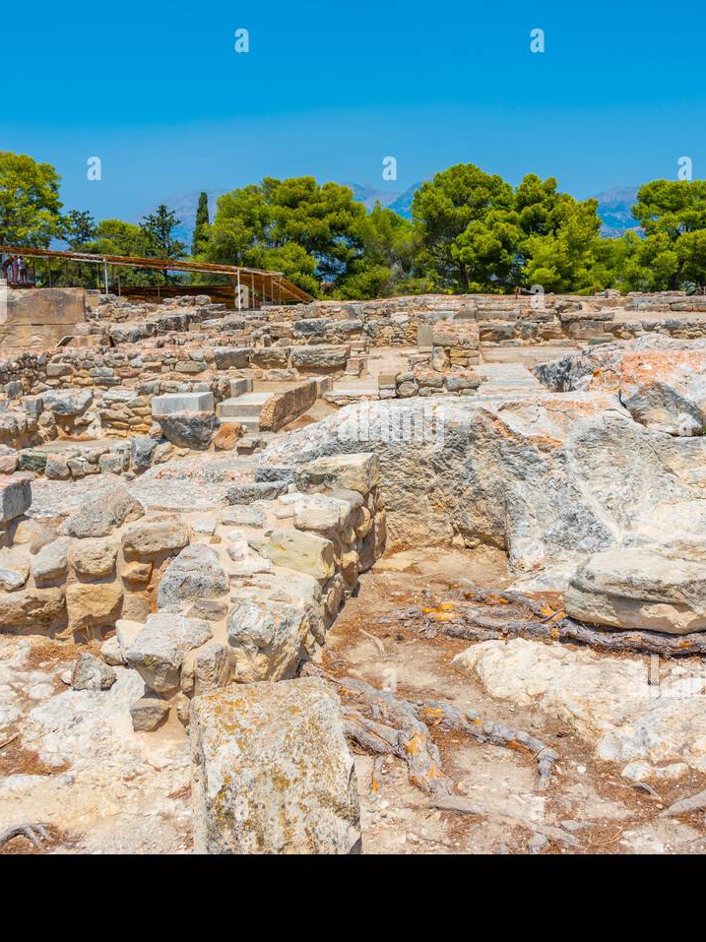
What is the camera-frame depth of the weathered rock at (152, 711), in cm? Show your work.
Edges: (129, 712), (170, 712)
Real size across the view ≈ 17.3 cm
Size in the image = 170 − 129 = 41 px
Focal length ≈ 820 px
Distance = focal length × real size / size in the image = 820 × 17.3 / 41 = 346.0 cm
